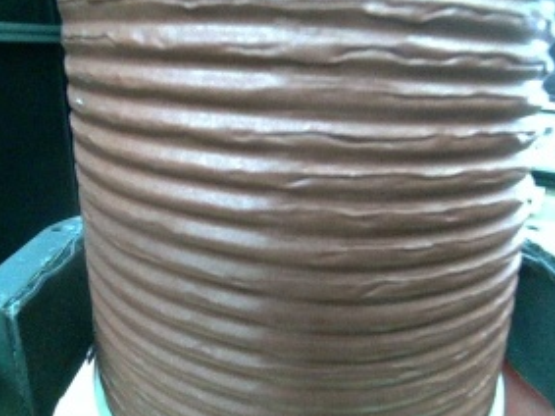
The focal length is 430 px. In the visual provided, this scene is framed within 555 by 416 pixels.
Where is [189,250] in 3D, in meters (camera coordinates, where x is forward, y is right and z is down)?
(0.052, -0.011, 0.005)

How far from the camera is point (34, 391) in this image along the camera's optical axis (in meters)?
0.06

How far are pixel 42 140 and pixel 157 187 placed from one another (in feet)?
3.79

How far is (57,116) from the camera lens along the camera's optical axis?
1.07 metres

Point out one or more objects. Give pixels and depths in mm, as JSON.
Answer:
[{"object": "cup wall", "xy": [301, 218], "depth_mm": 50}]

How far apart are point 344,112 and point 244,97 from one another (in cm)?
1.1

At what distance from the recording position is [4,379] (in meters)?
0.06

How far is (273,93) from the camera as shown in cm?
4.8

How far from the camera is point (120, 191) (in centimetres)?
5.5

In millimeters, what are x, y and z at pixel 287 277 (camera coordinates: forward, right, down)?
(51, 1, 8)

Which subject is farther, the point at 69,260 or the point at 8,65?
the point at 8,65

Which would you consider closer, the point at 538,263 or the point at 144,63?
the point at 144,63

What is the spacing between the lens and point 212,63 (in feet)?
0.16

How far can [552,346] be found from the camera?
0.249 feet

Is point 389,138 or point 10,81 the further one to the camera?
point 10,81

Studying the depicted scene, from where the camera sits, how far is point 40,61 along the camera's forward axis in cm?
99.0

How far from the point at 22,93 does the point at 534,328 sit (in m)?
1.13
